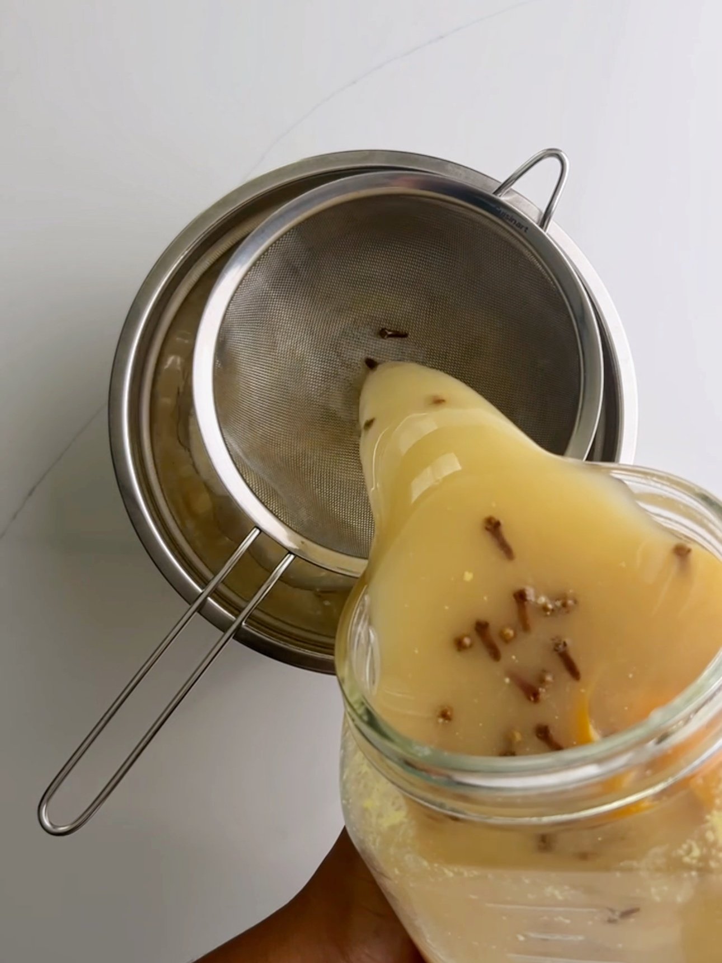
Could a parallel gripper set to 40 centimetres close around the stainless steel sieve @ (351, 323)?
Yep
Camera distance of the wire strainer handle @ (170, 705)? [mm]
About 488 millimetres.
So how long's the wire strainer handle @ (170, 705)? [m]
My estimate is 0.151 metres.
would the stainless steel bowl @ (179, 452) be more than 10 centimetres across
Yep
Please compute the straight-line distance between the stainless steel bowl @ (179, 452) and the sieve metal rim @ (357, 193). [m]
I get 0.146 metres.
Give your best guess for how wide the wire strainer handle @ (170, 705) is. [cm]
Just about 2.1 centimetres.
